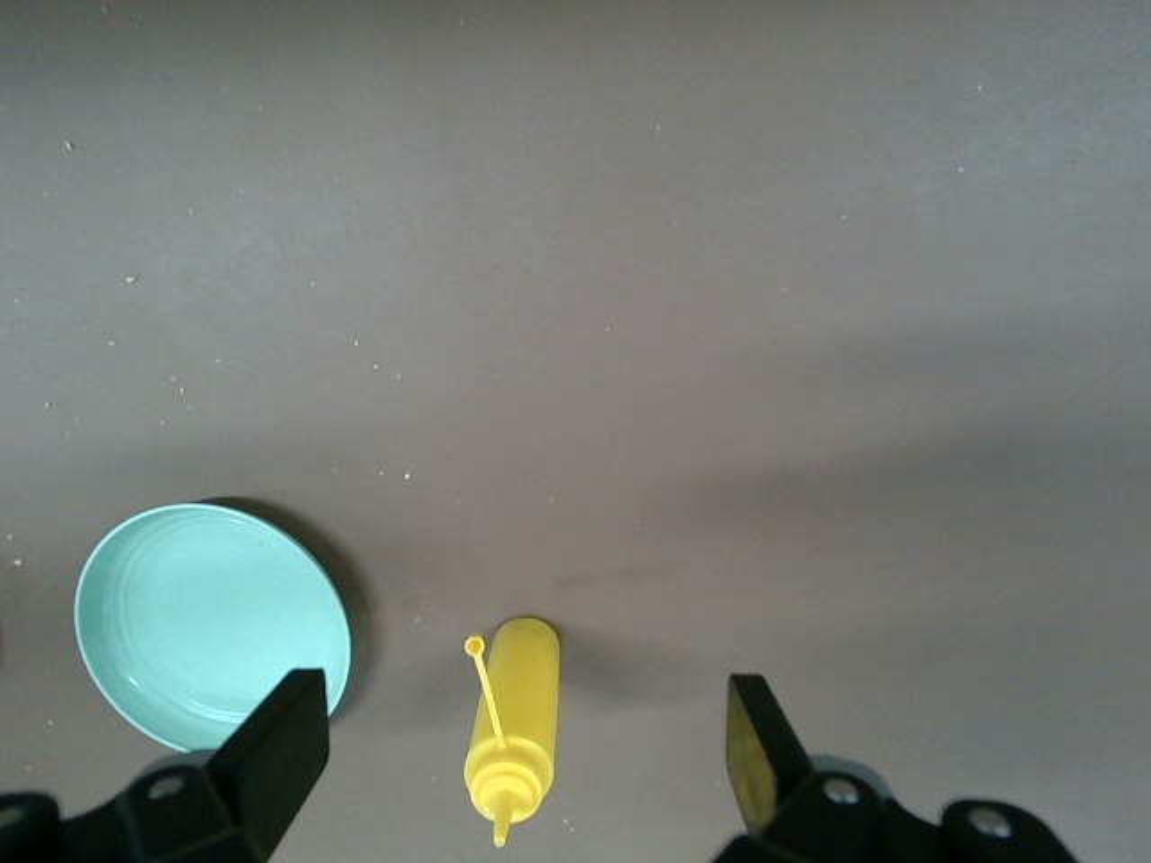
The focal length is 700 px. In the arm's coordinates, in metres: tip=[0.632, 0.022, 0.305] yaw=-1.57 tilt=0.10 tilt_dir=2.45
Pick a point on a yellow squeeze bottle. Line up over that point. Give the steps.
Yellow squeeze bottle: at (509, 768)
Going straight down, the gripper lands at: (589, 434)
Error right in the picture ≈ -0.036 m
Error up in the picture ≈ -0.146 m
Picture right, in the arm's axes = (cos(yaw), sin(yaw)) = (cos(-1.57), sin(-1.57)) = (0.001, -1.000)
Picture up, in the arm's axes = (-sin(yaw), cos(yaw)) = (1.000, 0.001)
Move = error right × picture right + error up × picture up = -0.036 × (0.001, -1.000) + (-0.146) × (1.000, 0.001) = (-0.146, 0.036) m
New position = tip + move = (0.632, 0.022) + (-0.146, 0.036) = (0.486, 0.058) m
Length of the move = √((-0.146)² + 0.036²) = 0.150 m
Lined up before moving (within 0.02 m)? 0.150 ≥ 0.02, so no
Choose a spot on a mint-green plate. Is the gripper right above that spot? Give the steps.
Mint-green plate: at (202, 603)
Going straight down, the gripper lands at: (589, 434)
Error right in the picture ≈ -0.283 m
Error up in the picture ≈ -0.125 m
Picture right, in the arm's axes = (cos(yaw), sin(yaw)) = (cos(-1.57), sin(-1.57)) = (0.001, -1.000)
Picture up, in the arm's axes = (-sin(yaw), cos(yaw)) = (1.000, 0.001)
Move = error right × picture right + error up × picture up = -0.283 × (0.001, -1.000) + (-0.125) × (1.000, 0.001) = (-0.125, 0.283) m
New position = tip + move = (0.632, 0.022) + (-0.125, 0.283) = (0.507, 0.305) m
Length of the move = √((-0.125)² + 0.283²) = 0.309 m
Lined up (within 0.02 m)? 0.309 ≥ 0.02, so no
